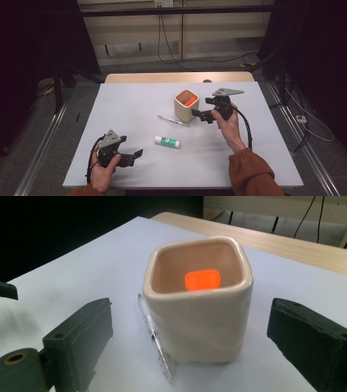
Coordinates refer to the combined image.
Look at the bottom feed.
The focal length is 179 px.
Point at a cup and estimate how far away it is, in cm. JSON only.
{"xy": [198, 305], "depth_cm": 12.3}
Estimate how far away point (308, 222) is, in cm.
152.4
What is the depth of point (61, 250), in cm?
74.2
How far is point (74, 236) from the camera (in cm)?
75.4
